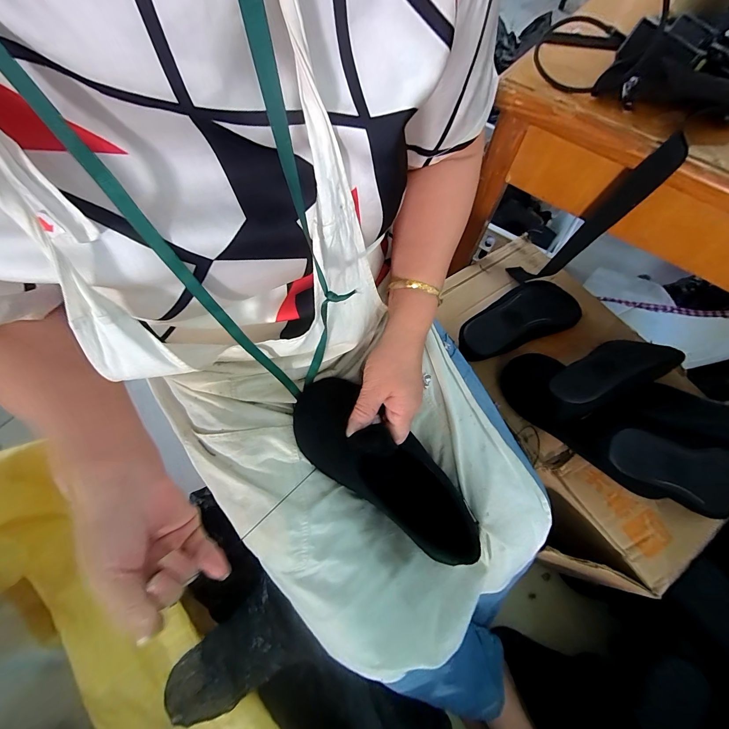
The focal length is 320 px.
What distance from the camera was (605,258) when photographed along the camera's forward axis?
40.24 inches

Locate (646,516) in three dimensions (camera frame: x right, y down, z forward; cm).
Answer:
(40.0, 21.5, 45.8)

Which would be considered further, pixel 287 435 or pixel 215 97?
pixel 287 435

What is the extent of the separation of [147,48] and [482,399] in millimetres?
399

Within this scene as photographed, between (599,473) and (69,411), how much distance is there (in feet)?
2.10

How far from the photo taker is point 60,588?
0.53 m

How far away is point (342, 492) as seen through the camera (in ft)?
1.19

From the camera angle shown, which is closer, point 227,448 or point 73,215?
point 73,215

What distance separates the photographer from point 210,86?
140 mm

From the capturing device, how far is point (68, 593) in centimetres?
52.7

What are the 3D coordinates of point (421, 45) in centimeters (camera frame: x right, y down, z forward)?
(3.0, -16.7, 16.9)

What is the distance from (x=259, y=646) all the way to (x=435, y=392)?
0.39m

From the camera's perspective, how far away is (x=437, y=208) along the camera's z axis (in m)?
0.30

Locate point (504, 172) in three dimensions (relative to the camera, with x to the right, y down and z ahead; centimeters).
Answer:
(20.7, -28.3, 47.7)

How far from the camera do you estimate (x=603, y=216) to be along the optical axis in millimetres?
423

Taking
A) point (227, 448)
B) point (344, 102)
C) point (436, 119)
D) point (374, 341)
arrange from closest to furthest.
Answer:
point (344, 102)
point (436, 119)
point (227, 448)
point (374, 341)

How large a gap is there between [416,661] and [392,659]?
0.03 m

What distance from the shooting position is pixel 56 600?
1.699ft

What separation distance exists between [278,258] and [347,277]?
5.6 centimetres

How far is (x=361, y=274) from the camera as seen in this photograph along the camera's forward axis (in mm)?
269

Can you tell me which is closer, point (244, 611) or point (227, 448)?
point (227, 448)

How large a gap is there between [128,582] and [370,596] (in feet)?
0.69

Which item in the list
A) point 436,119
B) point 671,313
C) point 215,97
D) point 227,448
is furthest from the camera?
point 671,313
